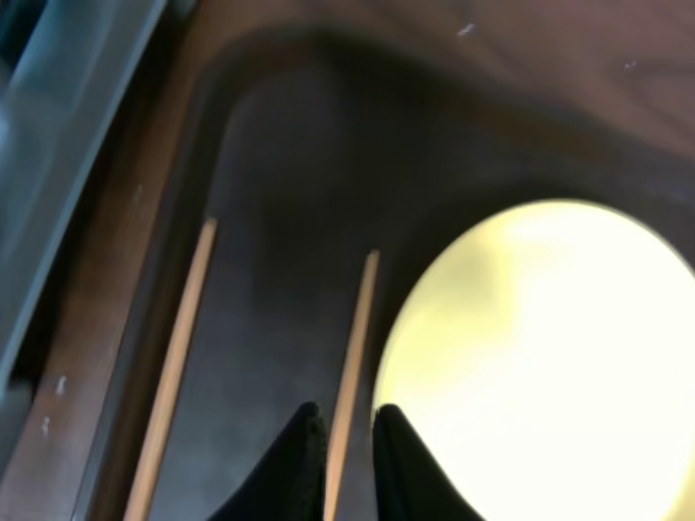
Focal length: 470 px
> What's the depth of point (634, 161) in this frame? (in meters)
About 0.246 meters from the camera.
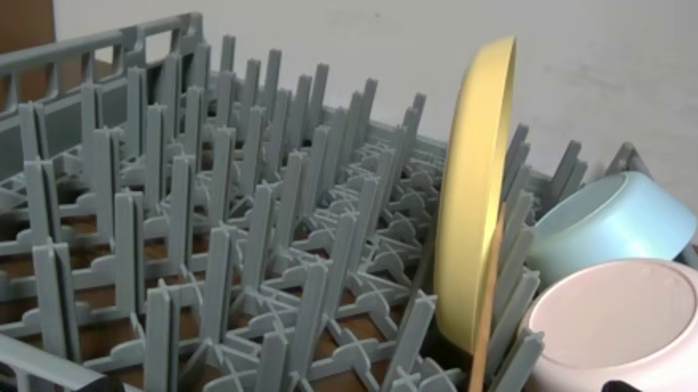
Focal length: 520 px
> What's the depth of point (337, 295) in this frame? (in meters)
About 0.344 meters from the camera.
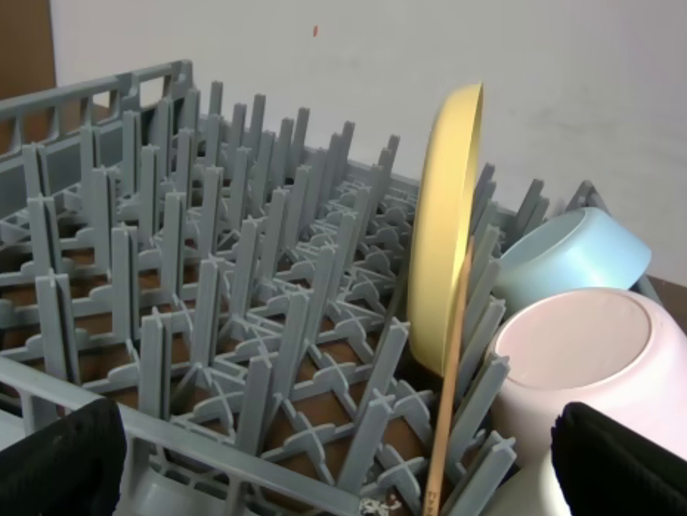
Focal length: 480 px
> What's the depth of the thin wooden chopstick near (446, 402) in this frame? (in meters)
About 0.267 meters from the camera.
